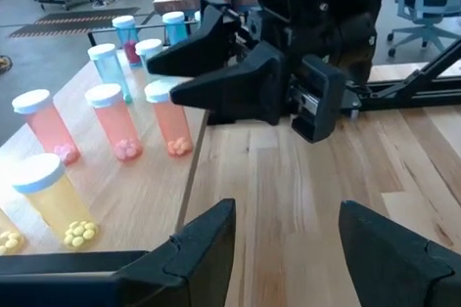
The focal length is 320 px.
- Judging by the camera image, is 'the gripper is not to the left of the white cap at (30, 102)' false or true? Format: JSON
- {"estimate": "true"}
- Should someone who says the white cap at (30, 102) appears right of the gripper in the wrist camera view be corrected? Format: JSON
- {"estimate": "yes"}
